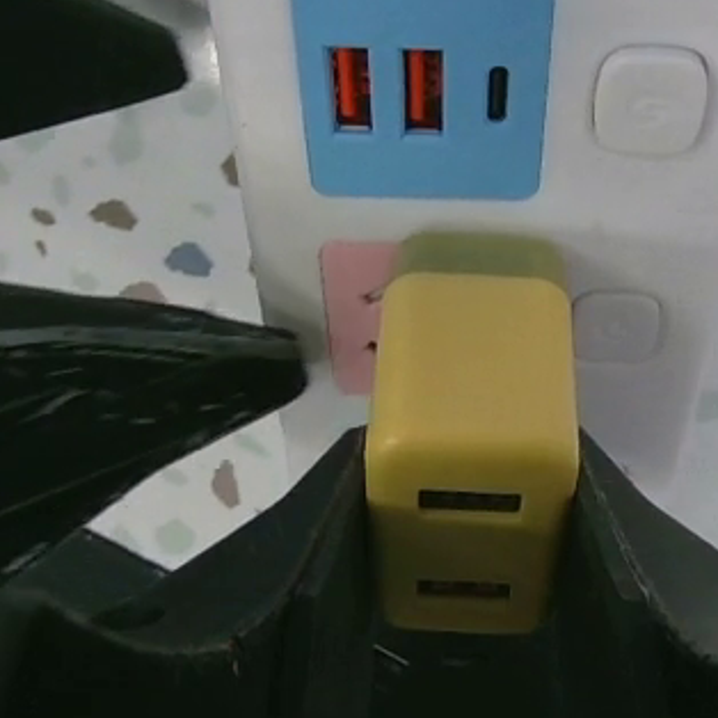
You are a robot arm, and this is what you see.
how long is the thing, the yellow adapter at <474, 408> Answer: 59 mm
